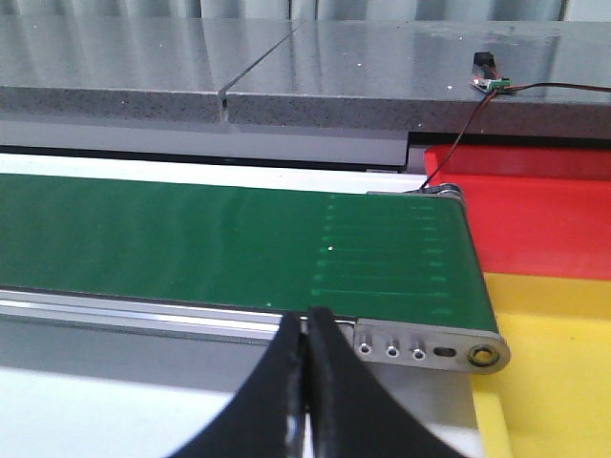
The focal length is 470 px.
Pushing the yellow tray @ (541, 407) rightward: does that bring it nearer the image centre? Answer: no
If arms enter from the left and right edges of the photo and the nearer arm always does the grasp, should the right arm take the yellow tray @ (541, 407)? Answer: yes
